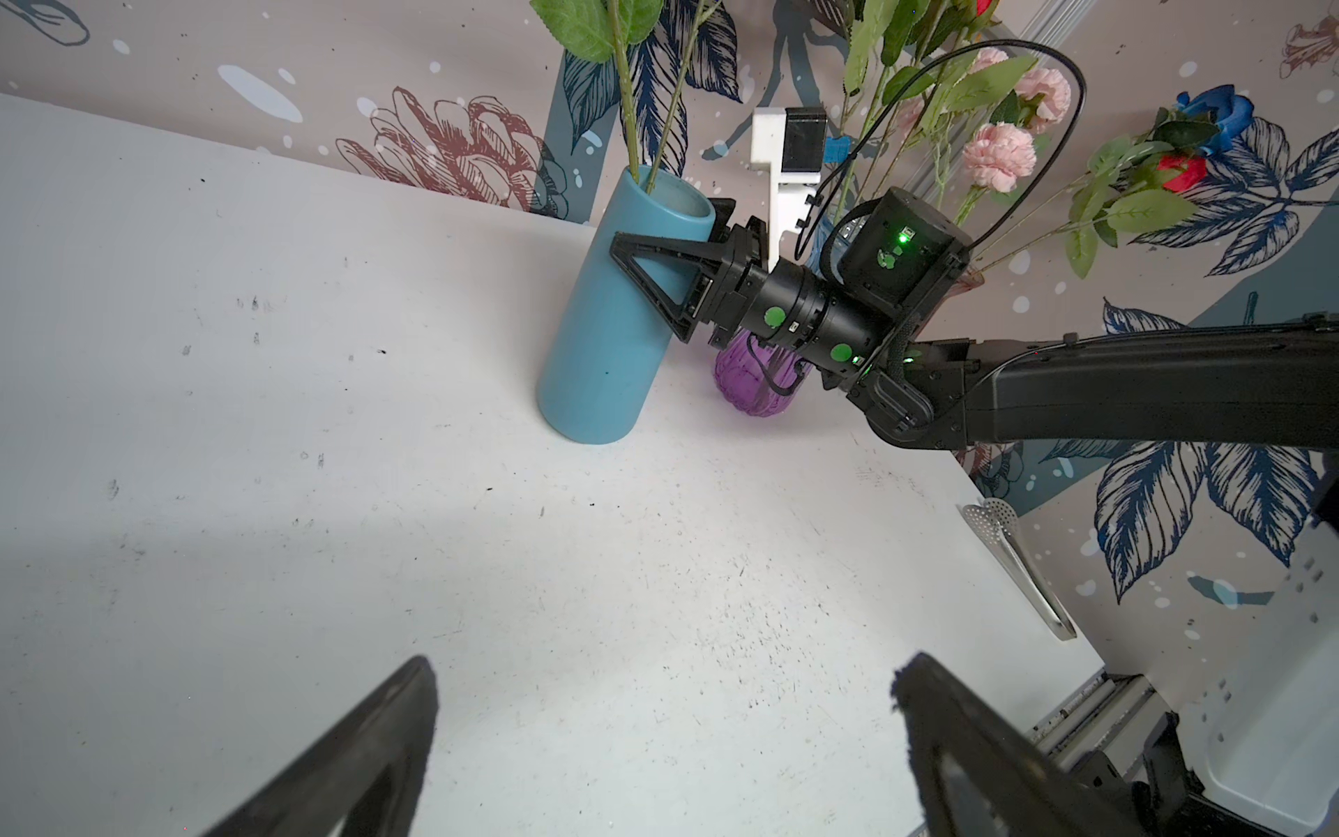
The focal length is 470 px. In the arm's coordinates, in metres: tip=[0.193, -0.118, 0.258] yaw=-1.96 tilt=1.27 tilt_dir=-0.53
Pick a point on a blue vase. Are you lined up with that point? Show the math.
Blue vase: pixel (611, 341)
Spot straight below the gripper: (465, 824)
Offset right in the image ≈ 0.019 m
Offset up in the image ≈ 0.266 m
Image right, in the arm's axes = (cos(yaw), sin(yaw)) = (cos(-1.96), sin(-1.96)) = (-0.379, -0.925)
Image up, in the arm's axes = (-sin(yaw), cos(yaw)) = (0.925, -0.379)
Move = offset right × image right + offset up × image up = 0.019 × (-0.379, -0.925) + 0.266 × (0.925, -0.379) = (0.239, -0.118) m
Goal = tip + move = (0.193, -0.118) + (0.239, -0.118) = (0.432, -0.236) m
Distance to move = √(0.239² + (-0.118)²) = 0.267 m
Lined up (within 0.02 m)? 0.267 ≥ 0.02, so no
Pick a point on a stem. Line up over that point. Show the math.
Stem: pixel (621, 47)
Spot straight below the gripper: (465, 824)
Offset right in the image ≈ -0.038 m (as if seen from straight overhead; perspective puts the point's pixel right of the landing spot)
Offset up in the image ≈ 0.310 m
Image right, in the arm's axes = (cos(yaw), sin(yaw)) = (cos(-1.96), sin(-1.96)) = (-0.379, -0.925)
Image up, in the arm's axes = (-sin(yaw), cos(yaw)) = (0.925, -0.379)
Move = offset right × image right + offset up × image up = -0.038 × (-0.379, -0.925) + 0.310 × (0.925, -0.379) = (0.301, -0.082) m
Goal = tip + move = (0.193, -0.118) + (0.301, -0.082) = (0.494, -0.200) m
Distance to move = √(0.301² + (-0.082)²) = 0.312 m
Lined up before the move (within 0.02 m)? 0.312 ≥ 0.02, so no
